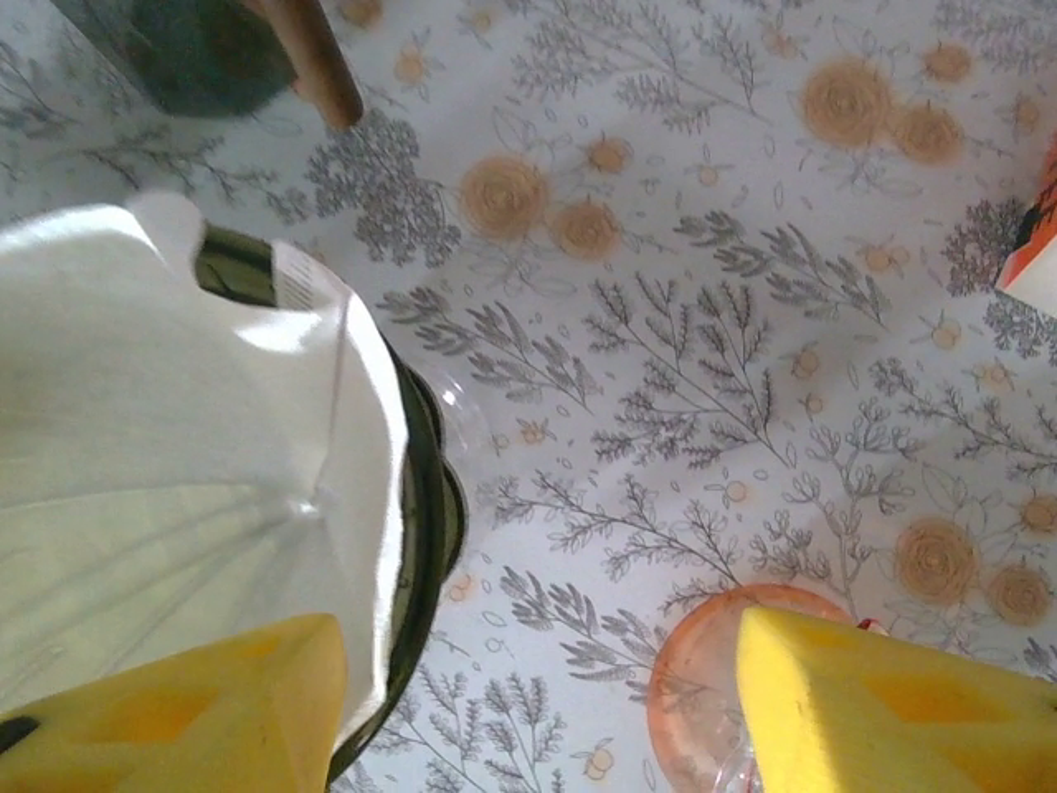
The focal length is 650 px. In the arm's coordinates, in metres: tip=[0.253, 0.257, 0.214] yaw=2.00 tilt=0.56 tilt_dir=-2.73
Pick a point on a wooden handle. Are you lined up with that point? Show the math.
Wooden handle: pixel (303, 37)
Spot straight below the gripper: (532, 531)
Gap right in the image ≈ -0.081 m
Gap up in the image ≈ 0.184 m
Image right, in the arm's axes = (cos(yaw), sin(yaw)) = (cos(2.00), sin(2.00)) = (-0.416, 0.909)
Image up, in the arm's axes = (-sin(yaw), cos(yaw)) = (-0.909, -0.416)
Move = gap right × image right + gap up × image up = -0.081 × (-0.416, 0.909) + 0.184 × (-0.909, -0.416) = (-0.134, -0.150) m
Target = tip + move = (0.253, 0.257) + (-0.134, -0.150) = (0.119, 0.107) m
Length of the move = √((-0.134)² + (-0.150)²) = 0.201 m
Lined up (within 0.02 m)? 0.201 ≥ 0.02, so no
